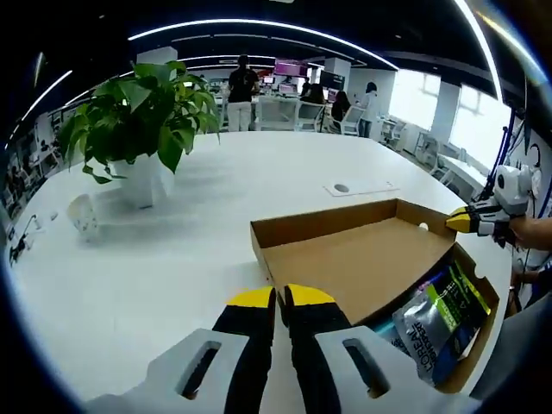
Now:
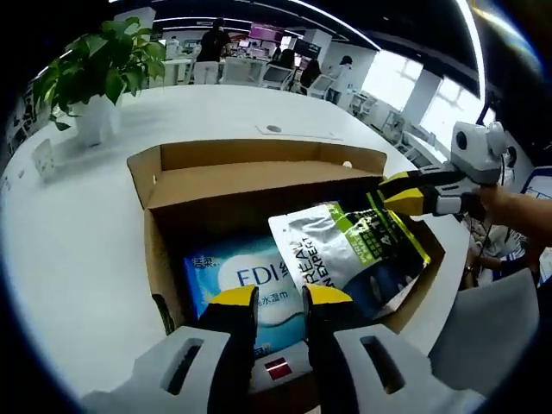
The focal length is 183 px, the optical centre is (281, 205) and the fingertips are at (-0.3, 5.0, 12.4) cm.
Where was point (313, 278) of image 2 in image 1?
[422, 351]
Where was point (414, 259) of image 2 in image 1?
[481, 314]
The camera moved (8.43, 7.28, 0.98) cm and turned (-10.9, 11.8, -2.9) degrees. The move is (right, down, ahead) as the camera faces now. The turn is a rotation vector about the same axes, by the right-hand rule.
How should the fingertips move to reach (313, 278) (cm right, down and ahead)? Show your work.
In image 1: (422, 351)
Lens distortion: too large to triangulate
Estimated depth ≈ 13.5 cm
Right of the camera ≈ 2.5 cm
Down from the camera ≈ 5.8 cm
From the fingertips = (right, down, depth) - fingertips = (2.5, 5.8, 13.5) - (-0.3, 5.0, 12.4) = (2.8, 0.8, 1.1) cm
Would the fingertips close on that exact spot? maybe
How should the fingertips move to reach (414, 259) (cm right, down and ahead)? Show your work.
In image 1: (481, 314)
Lens distortion: too large to triangulate
Estimated depth ≈ 15.9 cm
Right of the camera ≈ 14.9 cm
Down from the camera ≈ 6.1 cm
From the fingertips = (right, down, depth) - fingertips = (14.9, 6.1, 15.9) - (-0.3, 5.0, 12.4) = (15.2, 1.1, 3.5) cm
Would the fingertips close on that exact spot? no
